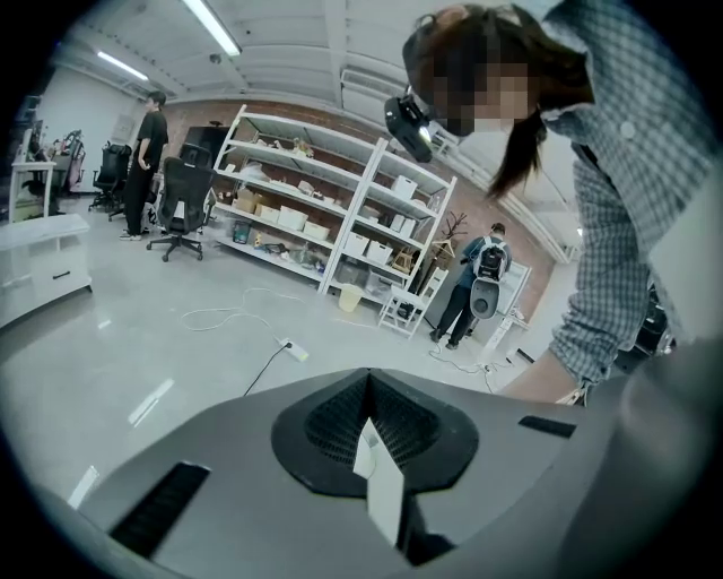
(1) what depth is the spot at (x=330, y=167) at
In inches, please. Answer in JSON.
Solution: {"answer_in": 65.3}
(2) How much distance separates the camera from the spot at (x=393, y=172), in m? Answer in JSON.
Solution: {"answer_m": 2.073}
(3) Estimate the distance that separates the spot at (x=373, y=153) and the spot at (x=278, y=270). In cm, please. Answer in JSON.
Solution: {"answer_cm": 185.1}
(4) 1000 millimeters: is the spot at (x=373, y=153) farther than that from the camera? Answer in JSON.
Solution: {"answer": true}
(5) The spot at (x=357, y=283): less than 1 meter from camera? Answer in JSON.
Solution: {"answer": false}
